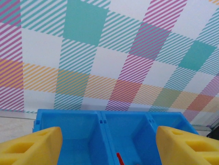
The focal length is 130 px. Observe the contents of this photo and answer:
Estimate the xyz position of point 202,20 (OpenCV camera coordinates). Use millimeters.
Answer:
(249, -163, 349)

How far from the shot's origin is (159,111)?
0.545 meters

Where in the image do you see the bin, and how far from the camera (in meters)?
[103, 120], 0.340 meters

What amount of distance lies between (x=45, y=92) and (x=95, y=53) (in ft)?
0.626

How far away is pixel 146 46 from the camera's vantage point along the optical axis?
0.368 meters

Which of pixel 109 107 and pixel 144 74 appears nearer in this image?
pixel 144 74

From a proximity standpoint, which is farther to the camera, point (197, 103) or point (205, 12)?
point (197, 103)

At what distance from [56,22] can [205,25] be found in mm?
386

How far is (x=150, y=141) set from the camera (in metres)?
0.378

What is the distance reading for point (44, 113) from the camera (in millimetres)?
304

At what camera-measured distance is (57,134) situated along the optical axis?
8.6 centimetres

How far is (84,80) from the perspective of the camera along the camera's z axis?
0.400 meters

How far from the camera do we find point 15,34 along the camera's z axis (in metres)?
0.299

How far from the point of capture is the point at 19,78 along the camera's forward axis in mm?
361

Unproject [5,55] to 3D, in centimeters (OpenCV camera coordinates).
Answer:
(-24.6, -6.6, 32.1)

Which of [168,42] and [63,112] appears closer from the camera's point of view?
[63,112]

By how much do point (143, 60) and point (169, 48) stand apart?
82 millimetres

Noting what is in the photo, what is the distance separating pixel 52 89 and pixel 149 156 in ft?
1.122
